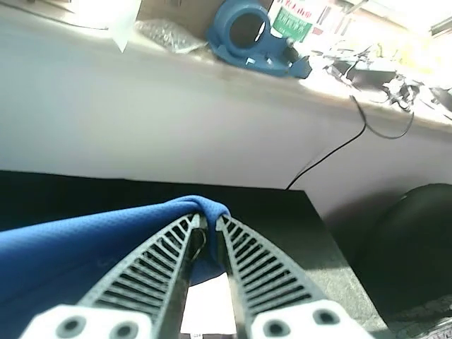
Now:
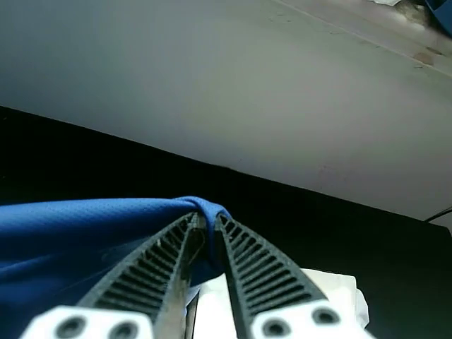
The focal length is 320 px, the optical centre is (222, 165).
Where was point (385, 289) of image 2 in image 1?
hidden
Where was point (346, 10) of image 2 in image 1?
[166, 59]
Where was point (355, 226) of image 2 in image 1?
[236, 203]
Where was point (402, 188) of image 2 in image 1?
[258, 167]
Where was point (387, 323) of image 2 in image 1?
hidden
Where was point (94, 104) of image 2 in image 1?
out of view
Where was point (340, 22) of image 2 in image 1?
[166, 66]
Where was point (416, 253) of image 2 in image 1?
[282, 212]
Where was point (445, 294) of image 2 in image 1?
[307, 233]
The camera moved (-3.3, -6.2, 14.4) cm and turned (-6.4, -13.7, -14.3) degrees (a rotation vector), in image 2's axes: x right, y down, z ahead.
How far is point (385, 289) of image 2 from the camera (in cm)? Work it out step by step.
Match in image 1: hidden, so can't triangulate
Depth by eye ≈ 43.4 cm
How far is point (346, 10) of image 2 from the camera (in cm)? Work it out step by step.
Match in image 1: (166, 59)
Lens distortion: small
Corrected for the turn = (166, 59) rotated by (6.4, 13.7, 14.3) degrees = (275, 17)
Parallax in x = 275 − 346 = -71 px
Pixels from centre = 275 − 222 = 53 px
Depth = (focal length × move right − pixels from centre × move ahead) / parallax = (320 × (-3.3) − 53 × 14.4) / (-71) = (-1056 − 763.2) / (-71) = -1819.2 / (-71) = 25.6 cm
